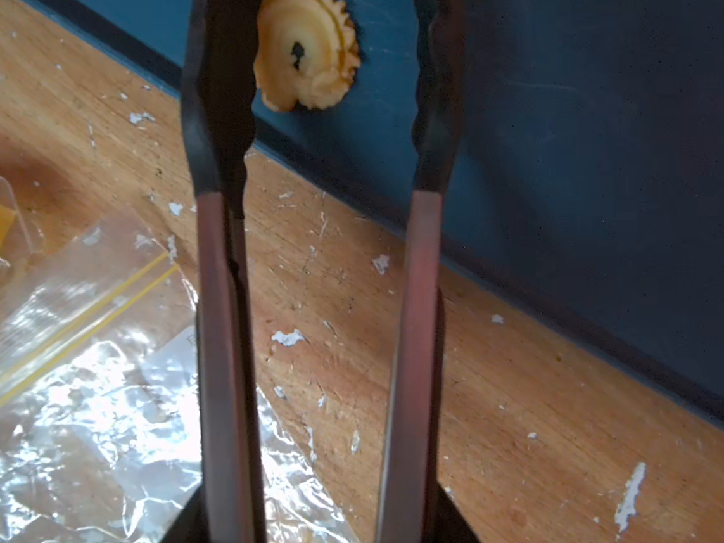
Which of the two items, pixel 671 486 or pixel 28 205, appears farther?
pixel 671 486

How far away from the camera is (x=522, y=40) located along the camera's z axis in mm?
158

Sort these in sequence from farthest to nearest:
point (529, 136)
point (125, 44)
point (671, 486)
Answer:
point (671, 486), point (529, 136), point (125, 44)

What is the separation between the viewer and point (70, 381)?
146 mm

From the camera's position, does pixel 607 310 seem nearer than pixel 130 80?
No

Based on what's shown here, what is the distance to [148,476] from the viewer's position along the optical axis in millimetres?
158

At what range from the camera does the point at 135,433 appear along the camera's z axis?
0.155 m

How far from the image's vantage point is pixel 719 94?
17.2 cm

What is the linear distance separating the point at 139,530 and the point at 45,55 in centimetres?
16.9

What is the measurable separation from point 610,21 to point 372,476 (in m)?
0.183

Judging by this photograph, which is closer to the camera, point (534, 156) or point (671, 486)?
point (534, 156)

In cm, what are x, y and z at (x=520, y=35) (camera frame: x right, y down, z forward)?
(5.6, -7.9, 15.8)

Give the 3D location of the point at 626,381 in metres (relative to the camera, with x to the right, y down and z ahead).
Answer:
(0.106, 0.041, 0.186)

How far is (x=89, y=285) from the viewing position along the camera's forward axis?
0.147 metres

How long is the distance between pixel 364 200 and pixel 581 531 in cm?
15.8

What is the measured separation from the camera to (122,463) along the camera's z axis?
0.155 meters

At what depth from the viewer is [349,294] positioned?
165mm

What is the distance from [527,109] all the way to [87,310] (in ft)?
0.574

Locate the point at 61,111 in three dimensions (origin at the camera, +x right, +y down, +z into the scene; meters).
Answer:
(-0.109, -0.054, 0.142)

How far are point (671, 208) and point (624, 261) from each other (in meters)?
0.025

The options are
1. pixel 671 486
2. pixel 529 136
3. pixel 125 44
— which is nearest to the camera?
pixel 125 44

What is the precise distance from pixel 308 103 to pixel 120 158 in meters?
0.071

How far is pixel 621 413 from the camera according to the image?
187 millimetres
